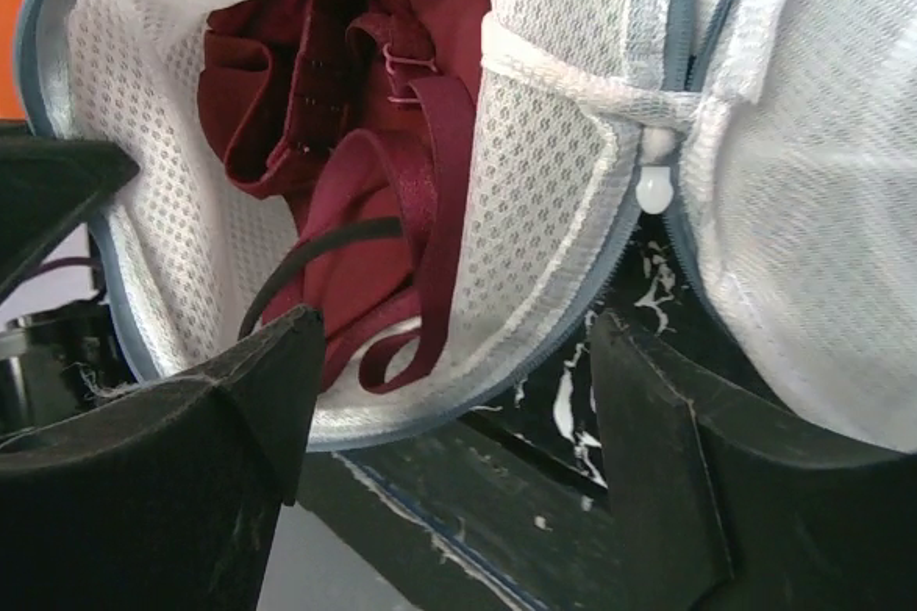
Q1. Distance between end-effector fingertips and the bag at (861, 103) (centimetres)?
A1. 9.9 cm

